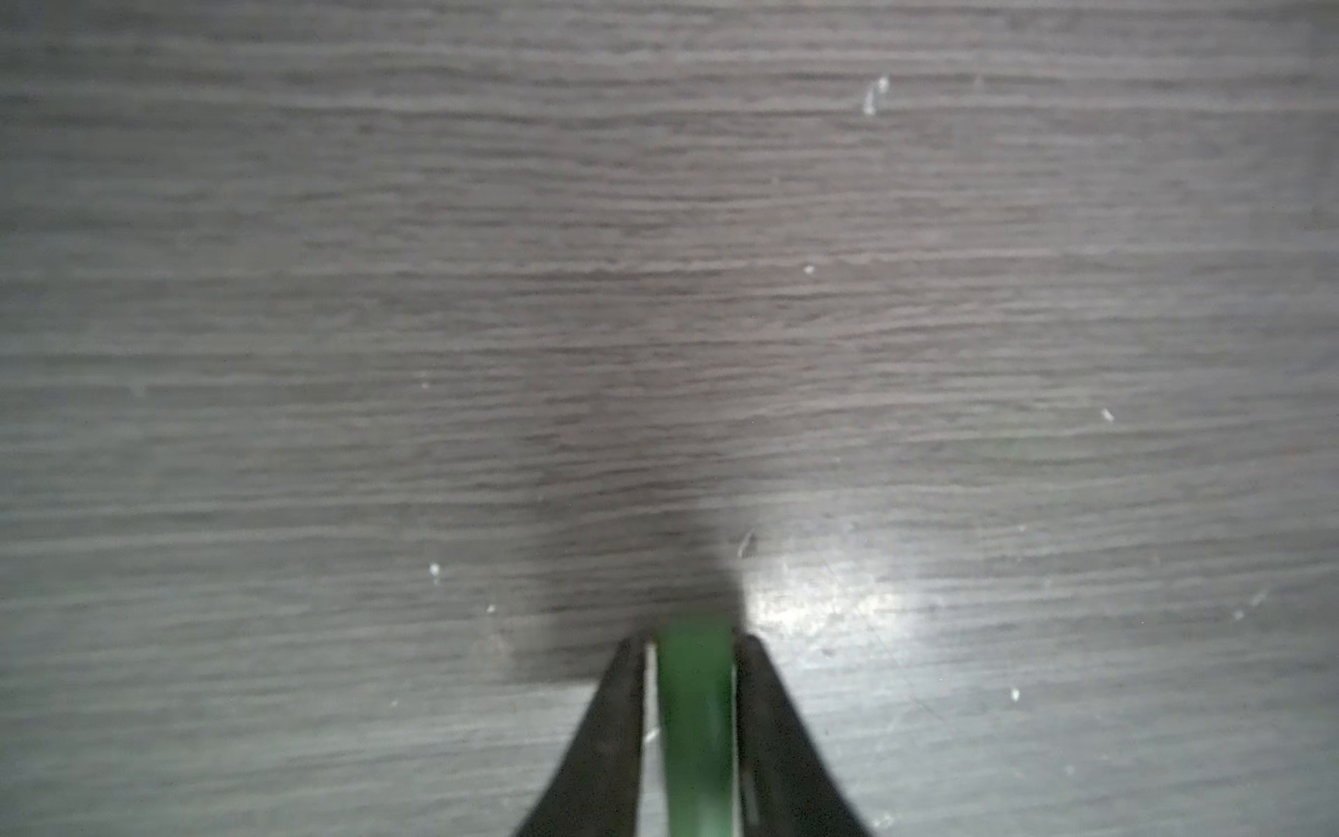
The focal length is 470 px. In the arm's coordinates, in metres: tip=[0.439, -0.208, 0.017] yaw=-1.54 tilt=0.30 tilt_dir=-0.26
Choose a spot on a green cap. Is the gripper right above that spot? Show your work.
Green cap: at (695, 723)
Spot straight below the gripper: (683, 670)
Offset right in the image: about 0.001 m
Offset up in the image: about -0.001 m
Image right, in the arm's axes = (cos(yaw), sin(yaw)) = (cos(-1.54), sin(-1.54)) = (0.031, -1.000)
Image up, in the arm's axes = (-sin(yaw), cos(yaw)) = (1.000, 0.031)
Move = offset right * image right + offset up * image up = 0.001 * (0.031, -1.000) + (-0.001) * (1.000, 0.031) = (-0.001, -0.001) m
Target = tip + move = (0.439, -0.208) + (-0.001, -0.001) = (0.438, -0.209) m
Length of the move = sqrt((-0.001)^2 + (-0.001)^2) = 0.001 m
Lined up (within 0.02 m)? 0.001 < 0.02, so yes
